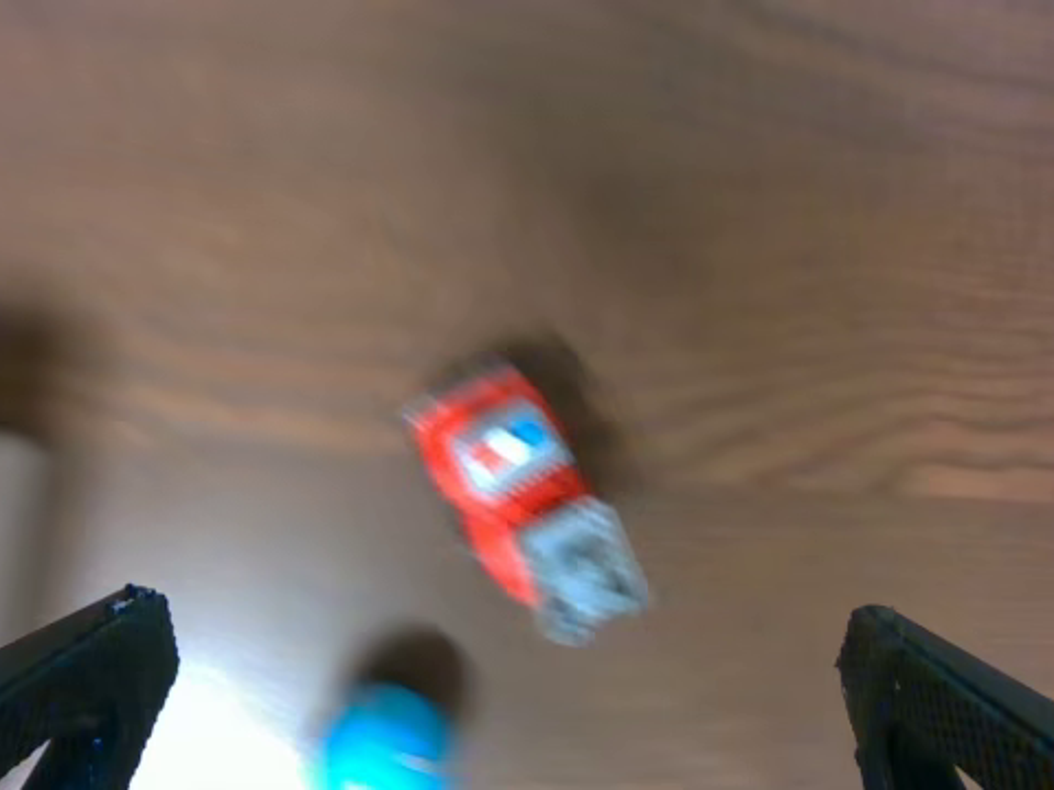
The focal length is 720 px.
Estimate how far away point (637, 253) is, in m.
0.368
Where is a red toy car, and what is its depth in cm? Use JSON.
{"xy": [543, 529], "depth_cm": 27.4}
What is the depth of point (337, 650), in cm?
33.4
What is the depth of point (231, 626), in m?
0.330
